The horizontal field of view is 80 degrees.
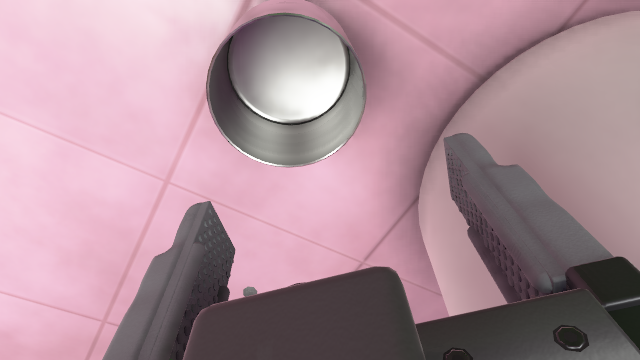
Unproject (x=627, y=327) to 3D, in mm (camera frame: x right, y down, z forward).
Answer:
(56, 27, 69)

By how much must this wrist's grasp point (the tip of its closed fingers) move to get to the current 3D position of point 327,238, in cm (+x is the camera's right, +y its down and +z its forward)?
(0.3, 5.4, 24.2)

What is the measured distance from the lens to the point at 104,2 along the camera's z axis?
0.897ft

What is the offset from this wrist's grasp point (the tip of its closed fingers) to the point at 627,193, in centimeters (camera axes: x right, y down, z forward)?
(12.7, -0.2, 0.6)

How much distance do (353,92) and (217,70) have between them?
0.10 metres

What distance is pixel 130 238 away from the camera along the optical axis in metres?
0.39

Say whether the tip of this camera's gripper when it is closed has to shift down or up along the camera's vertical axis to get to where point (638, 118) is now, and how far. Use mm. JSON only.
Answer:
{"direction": "up", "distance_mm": 37}

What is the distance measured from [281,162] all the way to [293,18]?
108 mm

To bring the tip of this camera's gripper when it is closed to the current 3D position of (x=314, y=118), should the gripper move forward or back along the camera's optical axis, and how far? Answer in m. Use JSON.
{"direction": "forward", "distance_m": 0.165}

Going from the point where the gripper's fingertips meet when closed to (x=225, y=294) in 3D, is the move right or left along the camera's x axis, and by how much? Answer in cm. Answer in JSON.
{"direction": "left", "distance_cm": 4.0}

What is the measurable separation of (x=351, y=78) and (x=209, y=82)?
0.11 m

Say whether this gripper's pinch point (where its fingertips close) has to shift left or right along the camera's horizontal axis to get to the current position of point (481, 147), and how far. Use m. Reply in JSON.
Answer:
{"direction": "right", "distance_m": 0.051}

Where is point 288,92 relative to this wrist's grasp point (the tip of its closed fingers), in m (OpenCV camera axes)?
(-0.030, -0.079, 0.154)

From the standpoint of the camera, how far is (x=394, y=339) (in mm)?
44

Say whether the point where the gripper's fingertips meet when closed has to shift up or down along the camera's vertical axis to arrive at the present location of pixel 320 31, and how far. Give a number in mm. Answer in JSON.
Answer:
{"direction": "up", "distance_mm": 119}

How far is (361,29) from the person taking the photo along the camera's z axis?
0.959ft

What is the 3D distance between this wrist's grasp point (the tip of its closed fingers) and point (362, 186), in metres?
0.21

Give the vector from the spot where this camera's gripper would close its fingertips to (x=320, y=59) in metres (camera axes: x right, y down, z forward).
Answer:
(-0.004, -0.102, 0.141)

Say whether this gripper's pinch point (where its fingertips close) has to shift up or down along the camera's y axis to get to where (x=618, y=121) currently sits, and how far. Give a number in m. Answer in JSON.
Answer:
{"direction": "up", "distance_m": 0.036}

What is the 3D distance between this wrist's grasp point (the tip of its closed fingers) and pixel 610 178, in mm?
129
